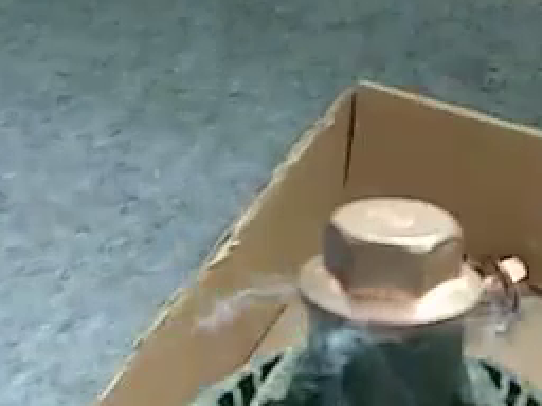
camera range to the spot at pixel (394,96): 0.313 meters
distance camera to the spot at pixel (145,282): 0.341 meters
viewer distance to the spot at pixel (134,13): 0.457 meters
depth separation the spot at pixel (452,189) to the spot at pixel (329,60): 0.104 meters
depth to the spot at pixel (248,165): 0.376 meters
the spot at pixel (263,43) depth: 0.431 meters
